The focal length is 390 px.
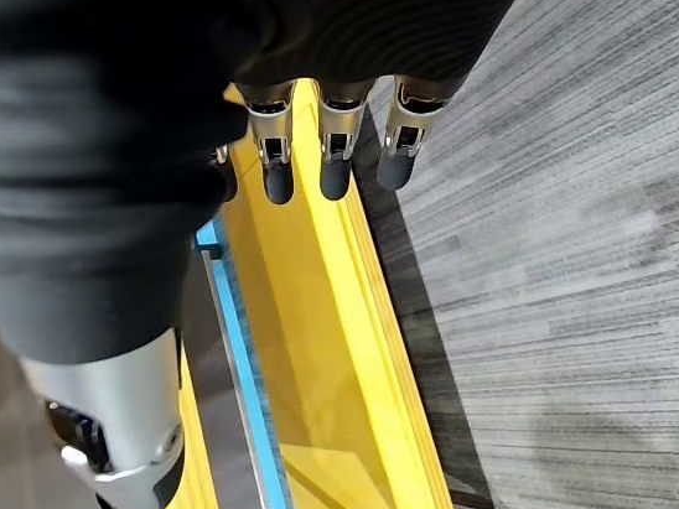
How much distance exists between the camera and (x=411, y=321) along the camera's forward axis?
0.796 m

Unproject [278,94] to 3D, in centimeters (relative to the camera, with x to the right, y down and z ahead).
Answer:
(-2.0, -5.2, 12.6)

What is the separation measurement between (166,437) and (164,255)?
0.143 ft

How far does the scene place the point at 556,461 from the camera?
632mm

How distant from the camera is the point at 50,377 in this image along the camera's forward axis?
6.3 cm

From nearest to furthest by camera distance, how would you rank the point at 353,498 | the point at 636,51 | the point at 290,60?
the point at 290,60
the point at 636,51
the point at 353,498

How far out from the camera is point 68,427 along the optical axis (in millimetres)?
68

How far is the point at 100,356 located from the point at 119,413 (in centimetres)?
1.4

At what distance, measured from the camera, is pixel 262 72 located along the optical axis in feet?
0.302

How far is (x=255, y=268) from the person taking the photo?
87.4cm

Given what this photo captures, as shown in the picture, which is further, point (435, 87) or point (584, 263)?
point (584, 263)

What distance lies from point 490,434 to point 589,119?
1.752ft

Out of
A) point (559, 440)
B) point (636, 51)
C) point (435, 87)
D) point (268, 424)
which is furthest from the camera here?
point (268, 424)

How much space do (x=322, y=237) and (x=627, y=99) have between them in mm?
455

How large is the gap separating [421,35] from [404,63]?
0.010 m

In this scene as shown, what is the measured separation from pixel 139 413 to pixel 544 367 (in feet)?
2.227

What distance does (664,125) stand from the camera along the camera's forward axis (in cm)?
49.2

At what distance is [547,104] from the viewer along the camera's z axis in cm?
57.7

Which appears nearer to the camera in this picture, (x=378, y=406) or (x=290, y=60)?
(x=290, y=60)

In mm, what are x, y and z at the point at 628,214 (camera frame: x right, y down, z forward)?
(376, -52, 530)

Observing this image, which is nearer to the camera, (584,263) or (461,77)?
(461,77)

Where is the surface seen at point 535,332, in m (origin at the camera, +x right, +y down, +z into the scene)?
(0.308, 0.123, 0.631)

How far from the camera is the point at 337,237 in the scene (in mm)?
645
